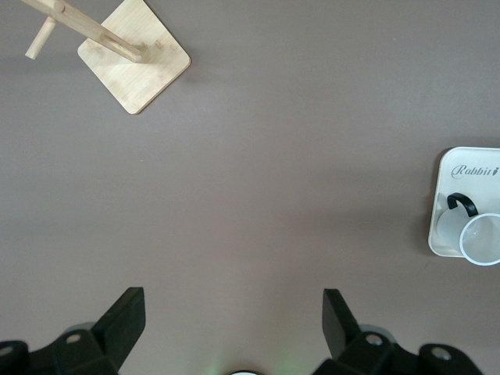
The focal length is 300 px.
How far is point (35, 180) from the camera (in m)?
0.63
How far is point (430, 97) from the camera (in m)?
0.57
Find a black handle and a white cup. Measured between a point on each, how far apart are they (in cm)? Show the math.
Black handle: at (464, 199), depth: about 53.0 cm
White cup: at (455, 226), depth: about 54.2 cm
Gap across the image: about 5.0 cm
Depth gap = 54.2 - 53.0 = 1.2 cm
Straight-line distance = sqrt(gap across the image^2 + depth gap^2) = sqrt(5.0^2 + 1.2^2) = 5.1 cm
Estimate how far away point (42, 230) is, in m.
0.65
